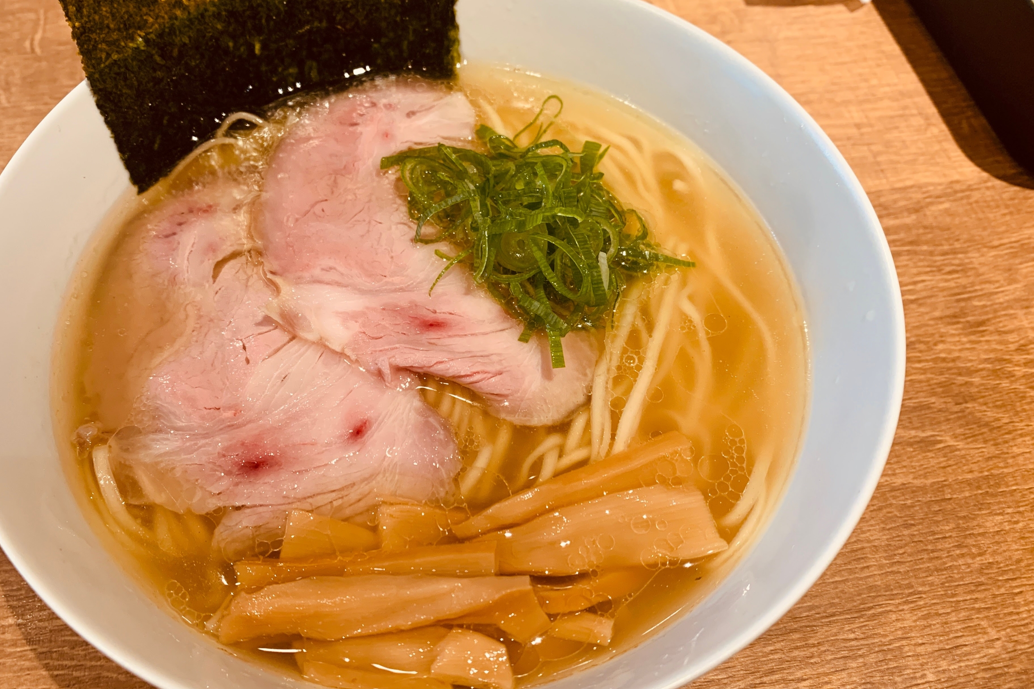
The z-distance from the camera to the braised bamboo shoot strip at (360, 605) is 17.0 cm.
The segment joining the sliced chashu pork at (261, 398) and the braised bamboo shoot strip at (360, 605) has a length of 6.0 cm.
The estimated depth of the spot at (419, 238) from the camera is 22.6 cm.
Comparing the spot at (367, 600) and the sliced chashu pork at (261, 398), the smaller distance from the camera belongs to the spot at (367, 600).
